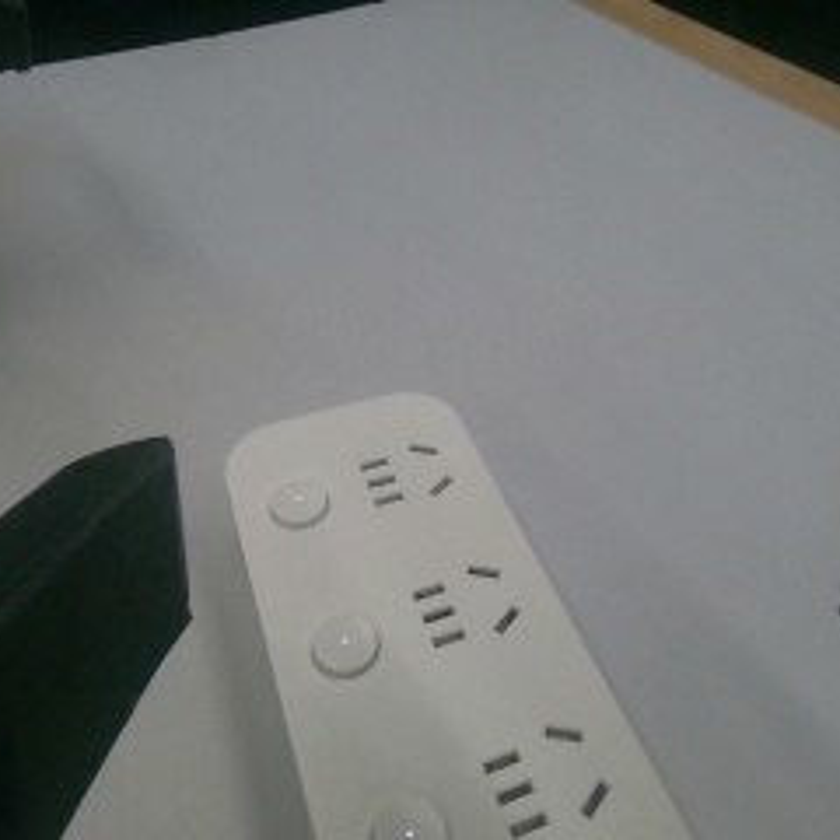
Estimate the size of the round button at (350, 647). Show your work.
Physical size ≈ 1.4 cm
Edges: (313, 647), (376, 647)
Size in pixels = 376 − 313 = 63 px
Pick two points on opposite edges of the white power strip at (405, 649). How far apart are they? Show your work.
Physical size ≈ 6.7 cm
Edges: (277, 682), (565, 610)
Size in pixels = √((565 − 277)² + (682 − 610)²) = 297 px
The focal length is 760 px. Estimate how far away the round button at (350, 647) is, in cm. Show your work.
Depth = focal length × physical size ÷ size in pixels = 760 × 1.4 ÷ 63 = 16.9 cm
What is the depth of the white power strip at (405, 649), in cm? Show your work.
Depth = focal length × physical size ÷ size in pixels = 760 × 6.7 ÷ 297 = 17.1 cm
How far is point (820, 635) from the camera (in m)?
0.211
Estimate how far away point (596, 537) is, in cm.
23.1
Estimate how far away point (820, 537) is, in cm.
23.3
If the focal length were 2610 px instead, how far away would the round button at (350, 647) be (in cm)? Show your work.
Depth = focal length × physical size ÷ size in pixels = 2610 × 1.4 ÷ 63 = 58.0 cm
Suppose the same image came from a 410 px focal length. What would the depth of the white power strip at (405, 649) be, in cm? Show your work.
Depth = focal length × physical size ÷ size in pixels = 410 × 6.7 ÷ 297 = 9.2 cm
